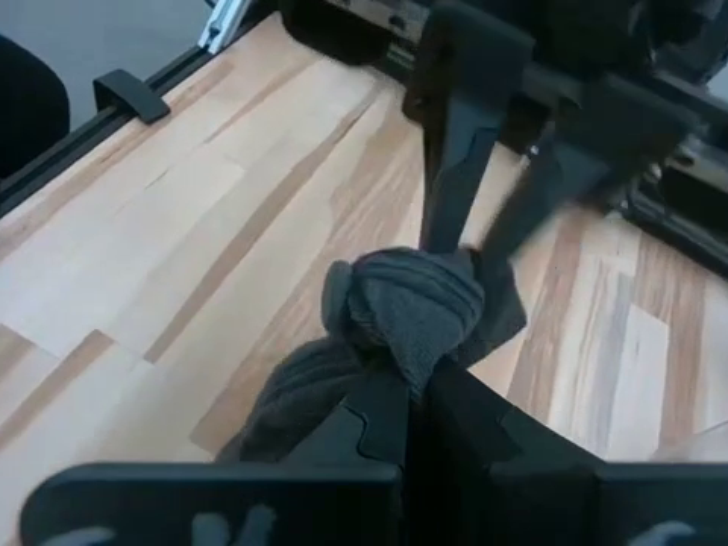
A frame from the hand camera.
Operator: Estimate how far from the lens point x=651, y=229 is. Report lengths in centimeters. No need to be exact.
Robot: 51 cm.
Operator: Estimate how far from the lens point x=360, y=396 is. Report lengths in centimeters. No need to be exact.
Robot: 8 cm.
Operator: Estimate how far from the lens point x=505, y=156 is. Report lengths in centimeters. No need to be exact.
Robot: 51 cm.
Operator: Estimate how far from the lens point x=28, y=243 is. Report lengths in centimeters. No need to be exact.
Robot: 32 cm.
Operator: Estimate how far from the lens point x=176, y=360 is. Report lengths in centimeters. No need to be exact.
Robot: 31 cm.
